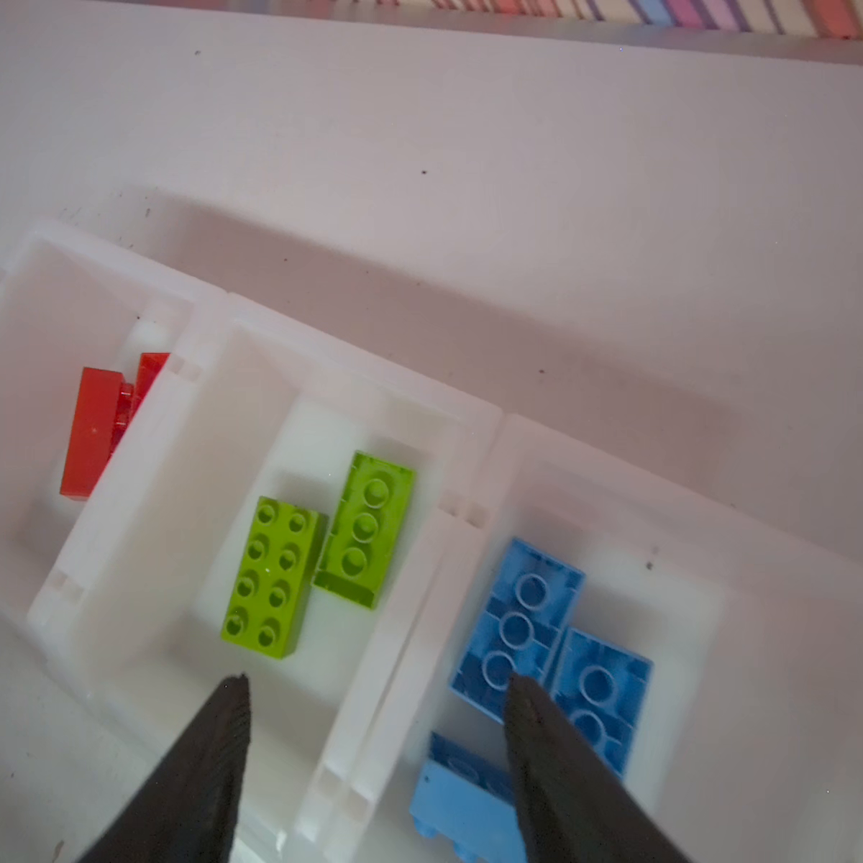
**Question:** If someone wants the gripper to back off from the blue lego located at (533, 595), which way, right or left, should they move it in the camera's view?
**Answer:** left

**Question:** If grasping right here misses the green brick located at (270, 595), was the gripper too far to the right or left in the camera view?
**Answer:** right

